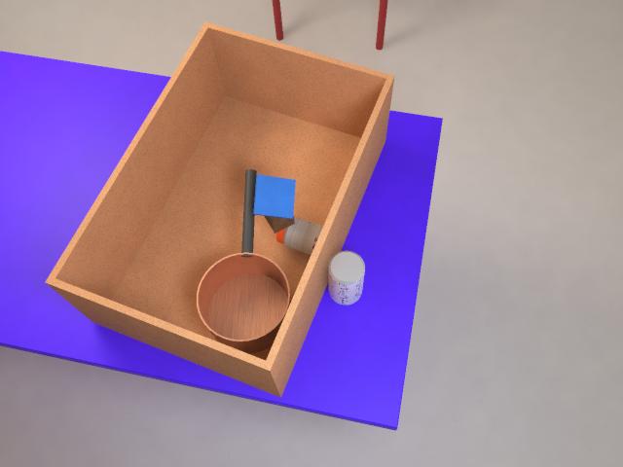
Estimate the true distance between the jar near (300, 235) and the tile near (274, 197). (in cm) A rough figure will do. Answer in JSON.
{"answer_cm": 10}
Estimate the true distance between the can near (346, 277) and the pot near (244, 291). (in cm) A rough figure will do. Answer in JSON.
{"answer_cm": 23}
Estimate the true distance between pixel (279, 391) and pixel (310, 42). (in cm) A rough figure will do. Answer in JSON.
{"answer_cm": 159}
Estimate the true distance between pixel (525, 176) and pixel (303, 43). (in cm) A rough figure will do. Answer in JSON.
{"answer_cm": 96}
